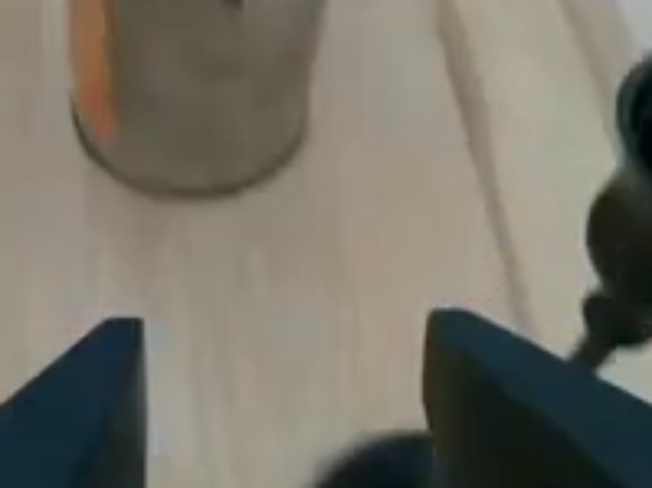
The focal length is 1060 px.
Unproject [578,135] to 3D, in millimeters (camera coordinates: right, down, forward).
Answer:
(82, -36, 363)

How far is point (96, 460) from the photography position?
7.5cm

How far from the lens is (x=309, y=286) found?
1.035 feet

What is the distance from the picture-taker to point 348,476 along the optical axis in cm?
28.2

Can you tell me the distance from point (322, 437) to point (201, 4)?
0.12m

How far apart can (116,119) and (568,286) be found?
0.468 ft

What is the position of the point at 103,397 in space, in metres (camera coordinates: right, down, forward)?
(-0.018, 0.012, 0.083)

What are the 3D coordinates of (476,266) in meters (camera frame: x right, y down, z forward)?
(0.044, 0.006, 0.329)

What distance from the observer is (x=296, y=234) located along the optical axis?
12.80 inches

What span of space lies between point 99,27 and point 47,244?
70 mm

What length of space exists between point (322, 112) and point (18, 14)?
11.3 cm

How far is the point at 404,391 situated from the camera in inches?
11.88

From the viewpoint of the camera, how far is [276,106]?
31.1 centimetres

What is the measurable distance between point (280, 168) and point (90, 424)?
0.862ft

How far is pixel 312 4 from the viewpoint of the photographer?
287 mm

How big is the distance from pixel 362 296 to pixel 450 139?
7.0 centimetres

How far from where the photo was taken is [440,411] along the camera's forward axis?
10.5cm

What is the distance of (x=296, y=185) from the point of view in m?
0.34
